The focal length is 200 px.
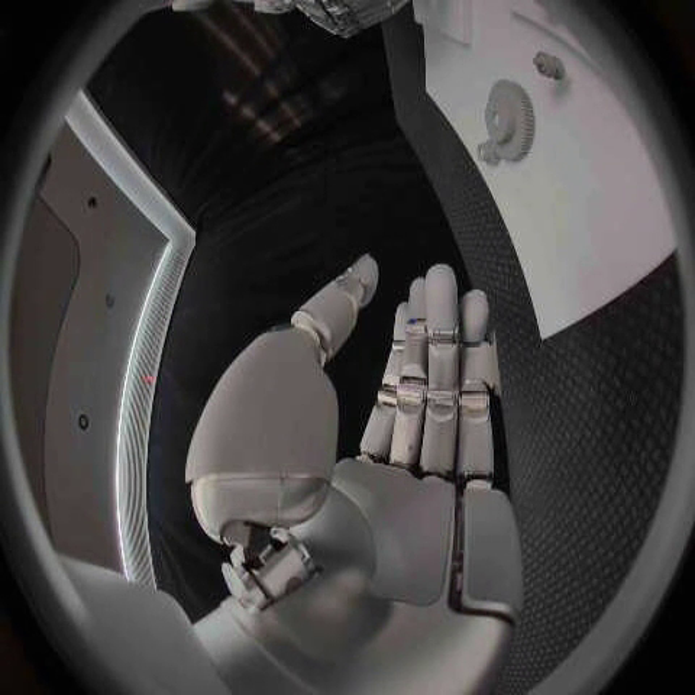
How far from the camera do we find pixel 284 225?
1.088 meters

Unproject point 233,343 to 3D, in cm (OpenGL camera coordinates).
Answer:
(-66.5, 1.6, -100.5)

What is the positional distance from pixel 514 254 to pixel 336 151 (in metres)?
1.429

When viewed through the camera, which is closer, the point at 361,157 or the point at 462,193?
the point at 462,193

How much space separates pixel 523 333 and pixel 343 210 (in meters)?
1.069

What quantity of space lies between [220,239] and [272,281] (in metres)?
0.671

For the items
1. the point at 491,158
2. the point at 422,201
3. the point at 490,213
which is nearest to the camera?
the point at 491,158

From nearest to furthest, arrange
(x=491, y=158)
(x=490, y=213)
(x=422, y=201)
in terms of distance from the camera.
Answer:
(x=491, y=158), (x=490, y=213), (x=422, y=201)

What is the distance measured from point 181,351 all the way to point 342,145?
5.425 ft

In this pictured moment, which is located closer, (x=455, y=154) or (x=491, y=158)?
(x=491, y=158)

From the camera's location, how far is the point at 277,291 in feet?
3.292

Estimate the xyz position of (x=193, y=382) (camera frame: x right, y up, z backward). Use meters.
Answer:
(-1.025, -0.188, -1.027)

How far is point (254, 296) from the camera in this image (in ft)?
3.398

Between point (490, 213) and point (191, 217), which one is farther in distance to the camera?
point (191, 217)

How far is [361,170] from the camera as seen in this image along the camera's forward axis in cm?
103.8

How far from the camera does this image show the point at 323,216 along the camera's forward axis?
3.384 ft

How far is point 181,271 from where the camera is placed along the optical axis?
115.4cm

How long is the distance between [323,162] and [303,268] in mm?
697

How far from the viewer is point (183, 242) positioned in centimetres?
111.8

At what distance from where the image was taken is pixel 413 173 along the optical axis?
37.83 inches

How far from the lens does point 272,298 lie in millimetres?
1001

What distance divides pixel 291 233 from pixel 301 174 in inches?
16.96

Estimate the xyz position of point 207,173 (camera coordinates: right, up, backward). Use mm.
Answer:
(-1013, 999, -957)
